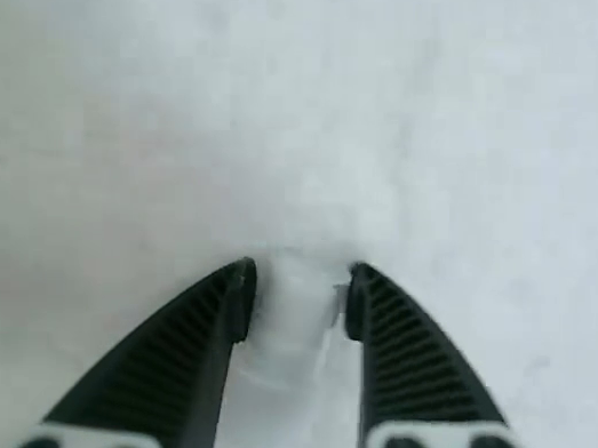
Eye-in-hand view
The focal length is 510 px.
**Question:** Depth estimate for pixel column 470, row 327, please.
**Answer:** Somewhere near 0.146 metres.

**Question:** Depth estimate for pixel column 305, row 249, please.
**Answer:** Somewhere near 0.140 metres.

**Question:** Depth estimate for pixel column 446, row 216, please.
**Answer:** Somewhere near 0.137 metres.

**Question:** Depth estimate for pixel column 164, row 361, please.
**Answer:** Somewhere near 0.099 metres.

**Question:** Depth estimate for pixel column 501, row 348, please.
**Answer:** Somewhere near 0.147 metres.

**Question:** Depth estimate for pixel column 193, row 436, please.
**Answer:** Somewhere near 0.091 metres.

